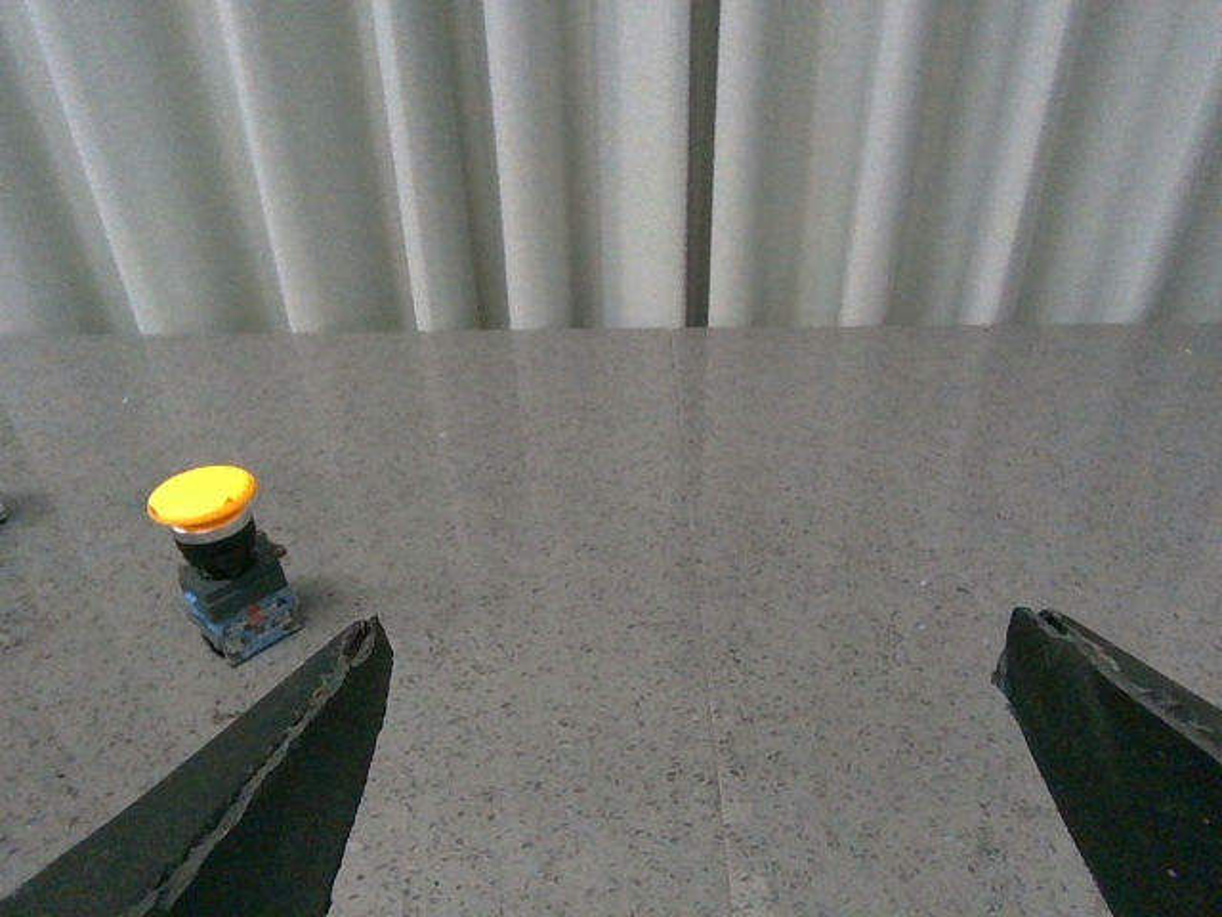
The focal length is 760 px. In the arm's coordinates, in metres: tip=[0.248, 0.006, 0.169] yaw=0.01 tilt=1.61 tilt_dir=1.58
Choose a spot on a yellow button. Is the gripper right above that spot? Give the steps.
Yellow button: pixel (220, 556)
Spot straight below the gripper: below the picture
Offset right in the picture ~ -0.162 m
Offset up in the picture ~ 0.162 m
Picture right, in the arm's axes = (cos(yaw), sin(yaw)) = (cos(0.01), sin(0.01)) = (1.000, 0.010)
Picture up, in the arm's axes = (-sin(yaw), cos(yaw)) = (-0.010, 1.000)
Move = offset right * picture right + offset up * picture up = -0.162 * (1.000, 0.010) + 0.162 * (-0.010, 1.000) = (-0.164, 0.160) m
Goal = tip + move = (0.248, 0.006) + (-0.164, 0.160) = (0.084, 0.166) m
Distance to move = sqrt((-0.164)**2 + 0.160**2) = 0.229 m
Lined up (within 0.02 m)? 0.229 >= 0.02, so no
